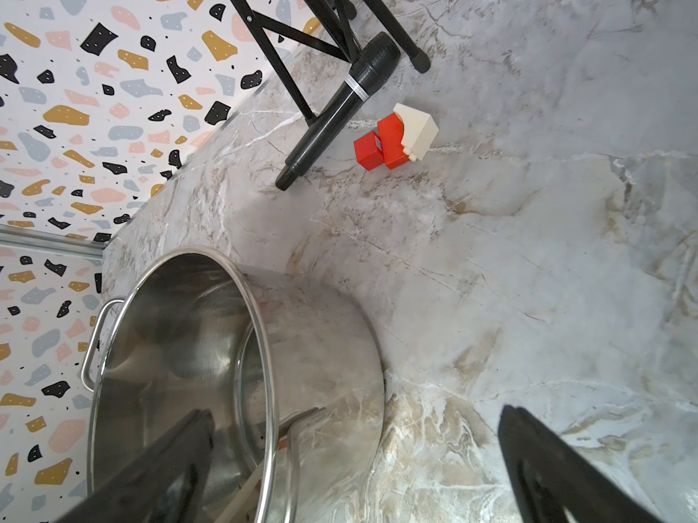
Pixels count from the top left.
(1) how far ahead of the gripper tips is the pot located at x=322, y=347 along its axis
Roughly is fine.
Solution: 13 cm
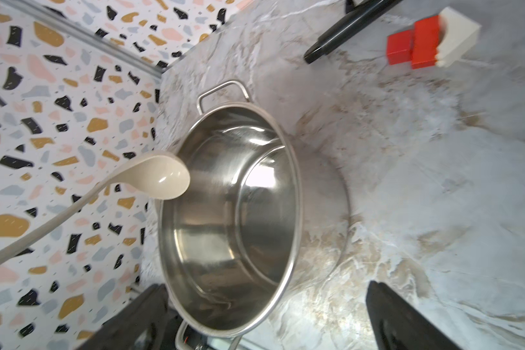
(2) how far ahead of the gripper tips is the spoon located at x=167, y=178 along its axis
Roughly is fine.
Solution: 18 cm
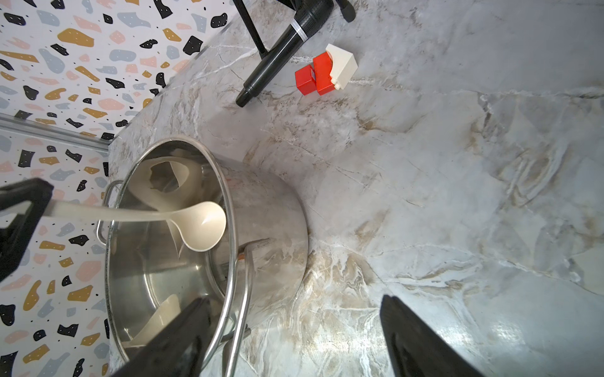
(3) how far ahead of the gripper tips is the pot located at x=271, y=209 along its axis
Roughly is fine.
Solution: 16 cm
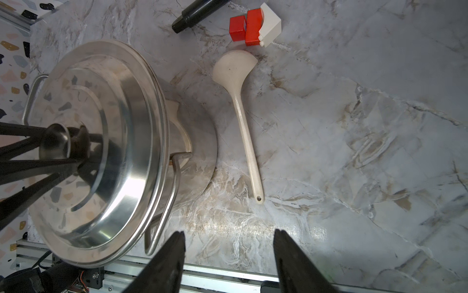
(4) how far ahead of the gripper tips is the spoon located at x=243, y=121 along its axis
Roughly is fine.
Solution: 23 cm
